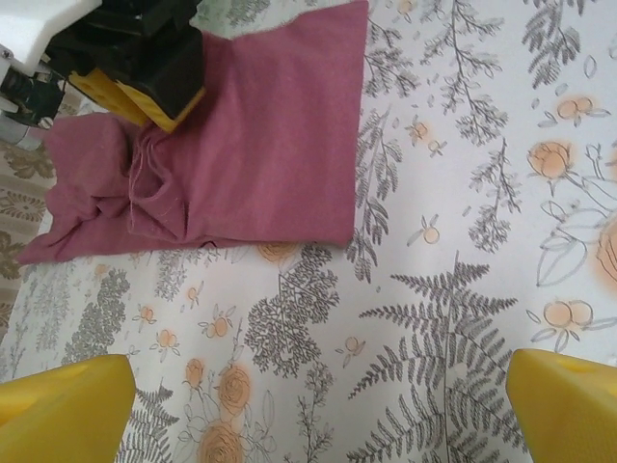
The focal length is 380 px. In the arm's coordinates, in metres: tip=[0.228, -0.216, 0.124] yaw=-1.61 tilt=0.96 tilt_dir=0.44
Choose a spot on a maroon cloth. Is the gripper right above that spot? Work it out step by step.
Maroon cloth: pixel (255, 169)
Spot straight below the gripper: (444, 370)
Gap right in the image: about -0.108 m
Gap up in the image: about 0.136 m
Image right, in the arm's axes = (cos(yaw), sin(yaw)) = (cos(-1.61), sin(-1.61)) = (-0.039, -0.999)
Image up, in the arm's axes = (-sin(yaw), cos(yaw)) = (0.999, -0.039)
Move = gap right * image right + gap up * image up = -0.108 * (-0.039, -0.999) + 0.136 * (0.999, -0.039) = (0.140, 0.103) m
Goal = tip + move = (0.228, -0.216) + (0.140, 0.103) = (0.368, -0.113) m
Length of the move = sqrt(0.140^2 + 0.103^2) = 0.174 m
Lined up (within 0.02 m)? 0.174 >= 0.02, so no
